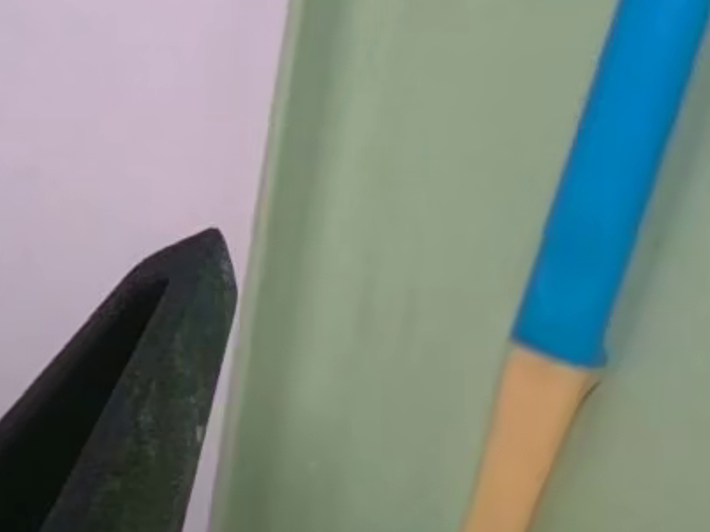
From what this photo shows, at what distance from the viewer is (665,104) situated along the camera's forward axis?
169 millimetres

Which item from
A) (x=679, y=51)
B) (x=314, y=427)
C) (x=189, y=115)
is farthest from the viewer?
(x=189, y=115)

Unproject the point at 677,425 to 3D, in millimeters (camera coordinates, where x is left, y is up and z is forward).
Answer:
(-52, -26, 177)

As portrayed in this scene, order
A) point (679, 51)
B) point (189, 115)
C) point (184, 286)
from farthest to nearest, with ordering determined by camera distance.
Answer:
point (189, 115)
point (679, 51)
point (184, 286)

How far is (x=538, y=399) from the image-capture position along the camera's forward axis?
17.8cm

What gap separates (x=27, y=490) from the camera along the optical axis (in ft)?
0.299

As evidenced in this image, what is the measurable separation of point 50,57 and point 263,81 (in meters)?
0.055

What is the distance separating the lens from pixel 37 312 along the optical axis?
0.828 feet

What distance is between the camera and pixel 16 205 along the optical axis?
25.9cm

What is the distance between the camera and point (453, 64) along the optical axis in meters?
0.205

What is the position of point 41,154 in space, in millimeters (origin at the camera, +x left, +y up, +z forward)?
(64, 23, 257)

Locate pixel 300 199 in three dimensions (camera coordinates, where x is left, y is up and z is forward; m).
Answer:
(0.009, 0.012, 0.214)

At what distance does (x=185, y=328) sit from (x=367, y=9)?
11.9 cm

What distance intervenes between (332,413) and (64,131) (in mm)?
90

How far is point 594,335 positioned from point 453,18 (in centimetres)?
6.6

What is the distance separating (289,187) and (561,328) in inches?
2.47

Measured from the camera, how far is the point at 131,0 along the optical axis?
0.815 ft

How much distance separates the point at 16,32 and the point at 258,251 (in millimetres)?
88

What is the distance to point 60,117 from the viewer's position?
0.837 ft

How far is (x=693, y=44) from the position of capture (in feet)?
0.552

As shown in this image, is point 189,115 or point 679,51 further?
point 189,115
